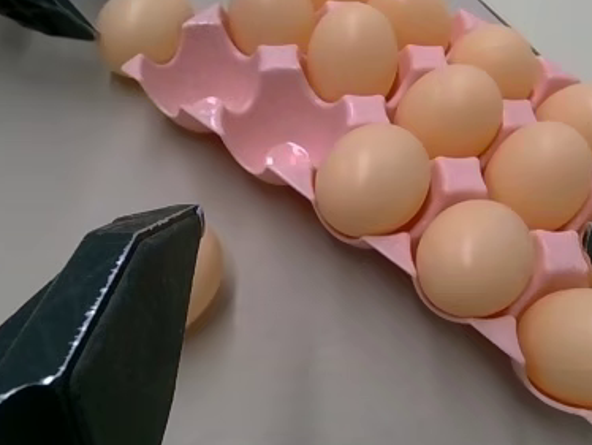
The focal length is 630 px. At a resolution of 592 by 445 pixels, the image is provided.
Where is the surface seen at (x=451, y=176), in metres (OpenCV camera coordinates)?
(0.058, -0.017, 0.227)

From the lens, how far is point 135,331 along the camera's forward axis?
0.237 ft

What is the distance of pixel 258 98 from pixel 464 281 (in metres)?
0.113

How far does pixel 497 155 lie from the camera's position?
23.4 centimetres

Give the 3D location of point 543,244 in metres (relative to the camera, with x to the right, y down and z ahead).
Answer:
(0.088, 0.008, 0.215)

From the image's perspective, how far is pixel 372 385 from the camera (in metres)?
0.217

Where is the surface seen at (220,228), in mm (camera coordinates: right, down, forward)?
(-29, 2, 248)

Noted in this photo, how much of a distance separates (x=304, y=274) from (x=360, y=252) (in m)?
0.025

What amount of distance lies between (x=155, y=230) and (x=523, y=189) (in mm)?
173

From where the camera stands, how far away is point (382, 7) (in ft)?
0.886

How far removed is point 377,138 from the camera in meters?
0.220

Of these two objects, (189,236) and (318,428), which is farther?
(318,428)

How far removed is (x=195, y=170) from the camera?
0.864ft

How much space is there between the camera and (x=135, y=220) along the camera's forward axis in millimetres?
87

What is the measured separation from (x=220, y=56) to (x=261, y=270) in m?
0.097

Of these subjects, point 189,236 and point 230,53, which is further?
point 230,53

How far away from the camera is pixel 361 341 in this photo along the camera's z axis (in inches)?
8.91

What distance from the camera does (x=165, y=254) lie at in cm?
8.3

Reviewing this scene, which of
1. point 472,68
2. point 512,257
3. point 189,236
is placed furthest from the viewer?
point 472,68

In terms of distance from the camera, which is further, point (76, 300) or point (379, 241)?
point (379, 241)

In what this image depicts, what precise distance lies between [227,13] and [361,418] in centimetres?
17.8

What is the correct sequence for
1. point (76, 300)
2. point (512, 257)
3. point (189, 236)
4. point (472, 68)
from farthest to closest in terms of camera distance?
1. point (472, 68)
2. point (512, 257)
3. point (189, 236)
4. point (76, 300)

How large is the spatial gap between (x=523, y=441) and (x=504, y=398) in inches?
0.61
